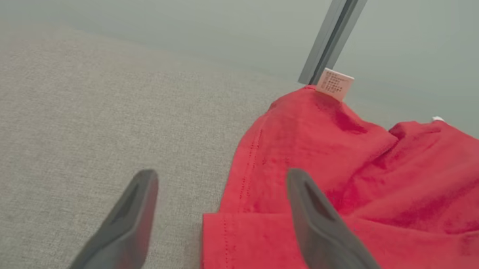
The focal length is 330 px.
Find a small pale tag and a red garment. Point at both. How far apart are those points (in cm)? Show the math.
Small pale tag: at (335, 84), depth: about 28.3 cm
Red garment: at (398, 214), depth: about 23.2 cm
Gap across the image: about 10.5 cm
Depth gap = 28.3 - 23.2 = 5.1 cm
Total distance = sqrt(gap across the image^2 + depth gap^2) = sqrt(10.5^2 + 5.1^2) = 11.7 cm
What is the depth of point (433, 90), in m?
0.789
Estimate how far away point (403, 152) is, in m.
0.300
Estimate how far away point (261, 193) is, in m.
0.231
